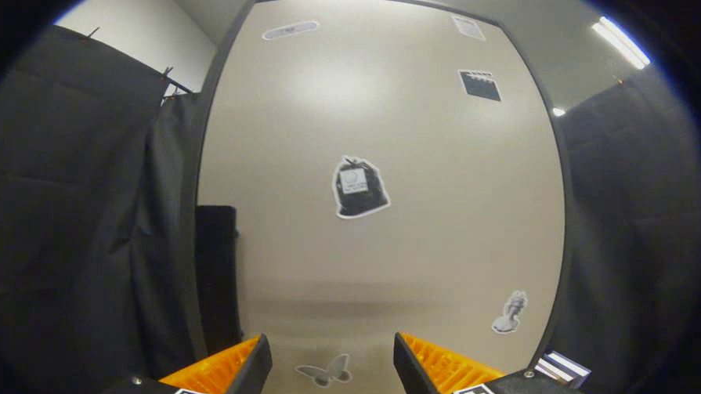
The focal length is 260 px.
Prompt: If I'm looking through this camera, how far away is pixel 493,212?
Response: 19.8 cm

Prompt: Which has the larger distance to the camera, pixel 156,145 or the cabinet door at 376,251?
Response: pixel 156,145

Prompt: Could you estimate how far pixel 406,213 is from the camera?
Response: 19.4 cm

Prompt: Length of the straight line joining pixel 156,145 and the butterfly at 327,375?
Response: 114.8 cm

Prompt: What's the straight distance from the cabinet door at 376,251 over to pixel 335,267?
Response: 3.4 cm

Prompt: depth of the butterfly at 327,375
Response: 17.5 cm

Prompt: Checking: how far is pixel 335,267 from my camera right now?
Response: 18.7 cm

Prompt: what depth is pixel 320,320 at
Response: 18.1 cm

